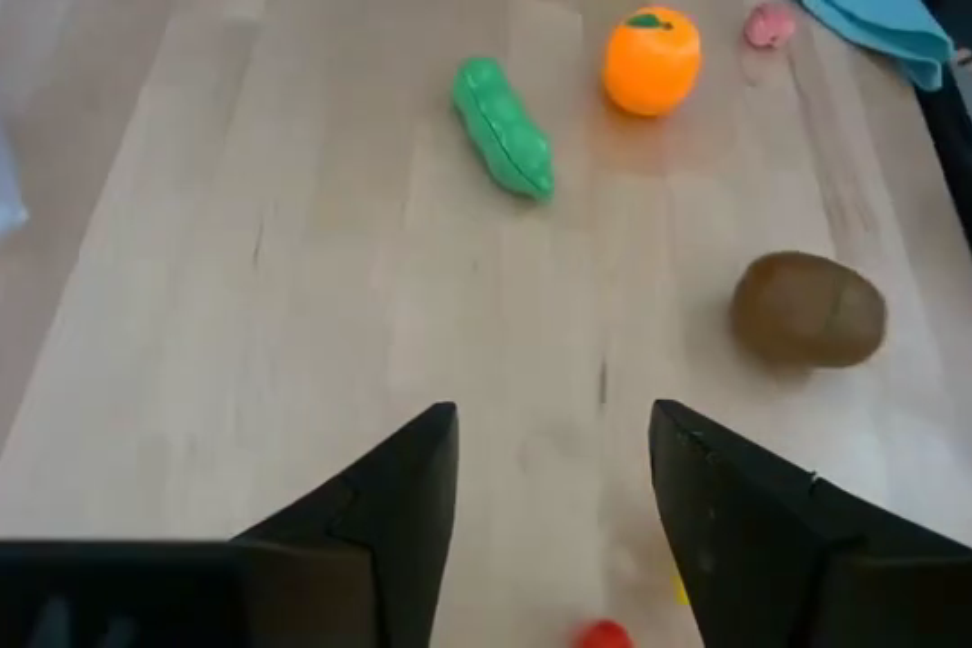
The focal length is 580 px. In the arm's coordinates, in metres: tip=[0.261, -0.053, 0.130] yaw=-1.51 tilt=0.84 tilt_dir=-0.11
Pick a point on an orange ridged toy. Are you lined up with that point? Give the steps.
Orange ridged toy: pixel (652, 65)
Spot straight below the gripper: (453, 532)
Gap right in the image ≈ 0.092 m
Gap up in the image ≈ 0.227 m
Image right, in the arm's axes = (cos(yaw), sin(yaw)) = (cos(-1.51), sin(-1.51)) = (0.061, -0.998)
Image up, in the arm's axes = (-sin(yaw), cos(yaw)) = (0.998, 0.061)
Move = gap right * image right + gap up * image up = 0.092 * (0.061, -0.998) + 0.227 * (0.998, 0.061) = (0.232, -0.078) m
Target = tip + move = (0.261, -0.053) + (0.232, -0.078) = (0.493, -0.131) m
Length of the move = sqrt(0.232^2 + (-0.078)^2) = 0.245 m
Lined up (within 0.02 m)? 0.245 >= 0.02, so no
